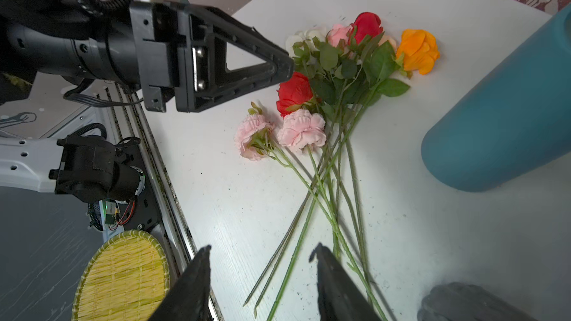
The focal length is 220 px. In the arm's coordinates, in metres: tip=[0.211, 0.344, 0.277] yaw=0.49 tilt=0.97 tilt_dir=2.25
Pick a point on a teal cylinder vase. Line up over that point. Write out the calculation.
Teal cylinder vase: at (505, 131)
Where the gripper would land: (309, 253)
Offset right in the picture ≈ 0.193 m
Offset up in the picture ≈ 0.090 m
Picture right, in the arm's axes = (cos(yaw), sin(yaw)) = (cos(0.49), sin(0.49)) = (0.882, 0.471)
Picture up, in the arm's axes = (-sin(yaw), cos(yaw)) = (-0.471, 0.882)
Move = offset right * picture right + offset up * picture up = 0.193 * (0.882, 0.471) + 0.090 * (-0.471, 0.882) = (0.128, 0.170) m
Goal = tip + move = (0.211, 0.344) + (0.128, 0.170) = (0.339, 0.514) m
Length of the move = sqrt(0.128^2 + 0.170^2) = 0.213 m
Lined up before moving (within 0.02 m)? 0.213 >= 0.02, so no
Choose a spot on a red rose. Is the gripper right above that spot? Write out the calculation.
Red rose: at (295, 93)
Where the gripper would land: (309, 253)
Offset right in the picture ≈ 0.003 m
Offset up in the picture ≈ 0.237 m
Picture right, in the arm's axes = (cos(yaw), sin(yaw)) = (cos(0.49), sin(0.49)) = (0.882, 0.471)
Picture up, in the arm's axes = (-sin(yaw), cos(yaw)) = (-0.471, 0.882)
Move = offset right * picture right + offset up * picture up = 0.003 * (0.882, 0.471) + 0.237 * (-0.471, 0.882) = (-0.109, 0.210) m
Goal = tip + move = (0.211, 0.344) + (-0.109, 0.210) = (0.102, 0.554) m
Length of the move = sqrt((-0.109)^2 + 0.210^2) = 0.237 m
Lined up (within 0.02 m)? 0.237 >= 0.02, so no
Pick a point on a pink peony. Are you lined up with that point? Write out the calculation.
Pink peony: at (302, 132)
Where the gripper would land: (309, 253)
Offset right in the picture ≈ 0.009 m, after correcting for the viewing angle (in raw pixels, the point is left of the landing spot)
Offset up in the picture ≈ 0.159 m
Picture right, in the arm's axes = (cos(yaw), sin(yaw)) = (cos(0.49), sin(0.49)) = (0.882, 0.471)
Picture up, in the arm's axes = (-sin(yaw), cos(yaw)) = (-0.471, 0.882)
Move = offset right * picture right + offset up * picture up = 0.009 * (0.882, 0.471) + 0.159 * (-0.471, 0.882) = (-0.067, 0.144) m
Goal = tip + move = (0.211, 0.344) + (-0.067, 0.144) = (0.144, 0.488) m
Length of the move = sqrt((-0.067)^2 + 0.144^2) = 0.159 m
Lined up (within 0.02 m)? 0.159 >= 0.02, so no
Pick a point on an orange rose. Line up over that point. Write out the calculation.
Orange rose: at (417, 46)
Where the gripper would land: (309, 253)
Offset right in the picture ≈ 0.204 m
Offset up in the picture ≈ 0.276 m
Picture right, in the arm's axes = (cos(yaw), sin(yaw)) = (cos(0.49), sin(0.49)) = (0.882, 0.471)
Picture up, in the arm's axes = (-sin(yaw), cos(yaw)) = (-0.471, 0.882)
Move = offset right * picture right + offset up * picture up = 0.204 * (0.882, 0.471) + 0.276 * (-0.471, 0.882) = (0.050, 0.340) m
Goal = tip + move = (0.211, 0.344) + (0.050, 0.340) = (0.261, 0.684) m
Length of the move = sqrt(0.050^2 + 0.340^2) = 0.344 m
Lined up before moving (within 0.02 m)? 0.344 >= 0.02, so no
